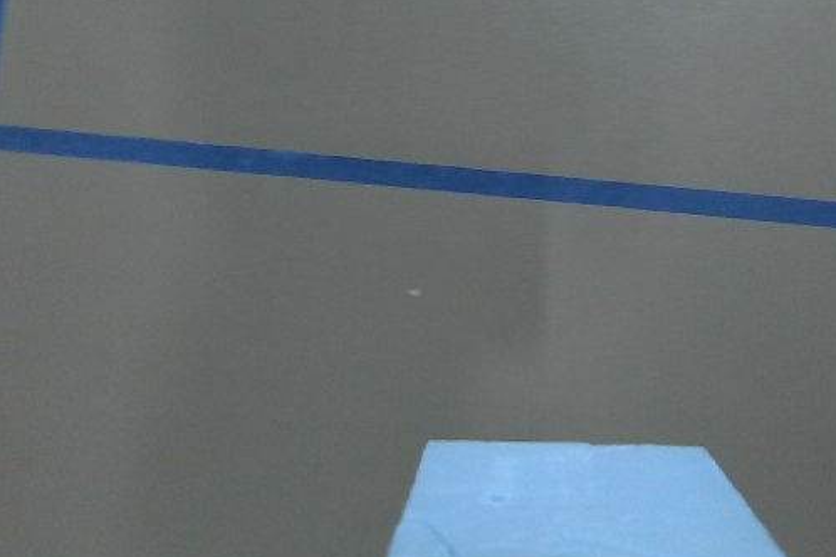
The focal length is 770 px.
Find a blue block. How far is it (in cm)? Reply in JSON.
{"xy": [511, 524], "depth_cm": 12.5}
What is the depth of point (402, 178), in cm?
30.3
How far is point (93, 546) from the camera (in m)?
0.298
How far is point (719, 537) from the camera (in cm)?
12.3
